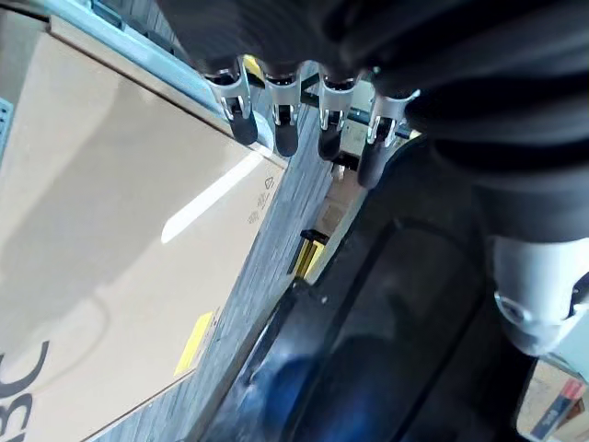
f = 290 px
the spot at pixel <63, 357> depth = 9.5 in.
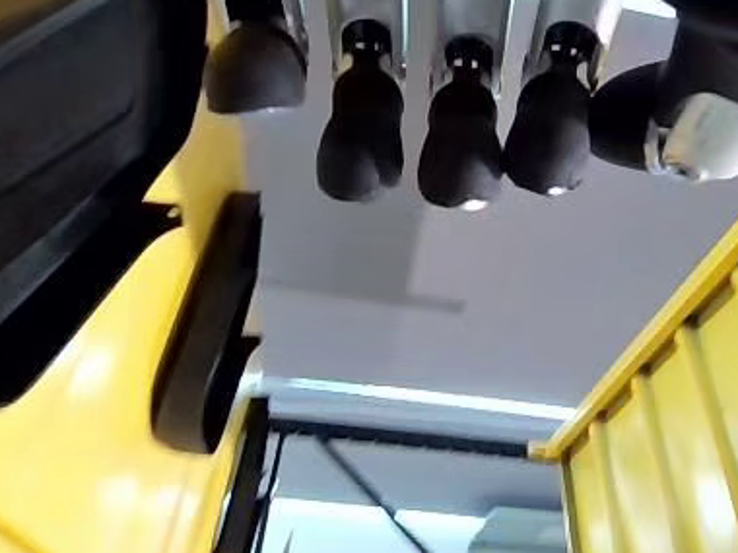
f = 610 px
the spot at pixel <717, 76> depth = 3.2 in.
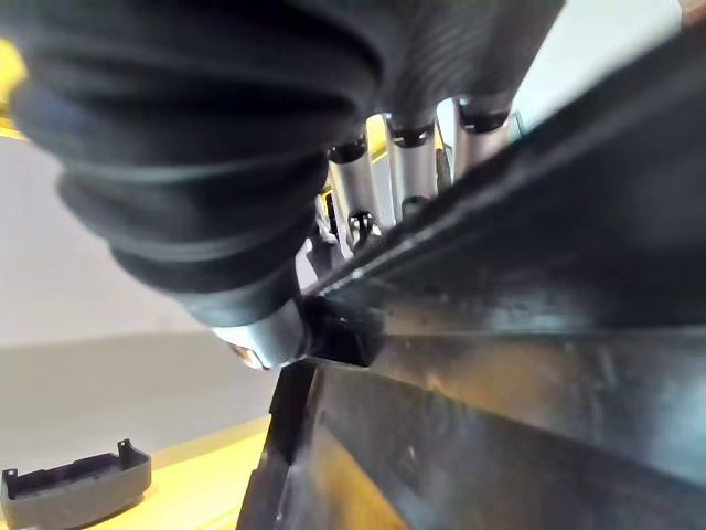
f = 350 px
the spot at pixel <85, 209> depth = 2.9 in.
